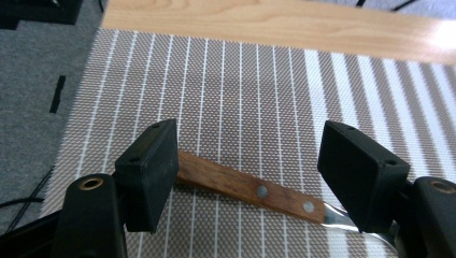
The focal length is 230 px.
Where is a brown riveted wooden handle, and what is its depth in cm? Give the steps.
Position in the image: (201, 174)
Edge pixels: (246, 201), (254, 176)
Apparent size = sqrt((254 - 246)^2 + (201 - 176)^2) = 26 px
Physical size: about 1.4 cm
Distance from the camera = focal length * physical size / apparent size = 230 * 1.4 / 26 = 12.4 cm
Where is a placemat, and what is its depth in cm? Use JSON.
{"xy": [251, 96], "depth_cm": 16.1}
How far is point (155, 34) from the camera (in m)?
0.17
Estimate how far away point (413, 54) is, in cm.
19.9
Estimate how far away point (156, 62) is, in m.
0.16
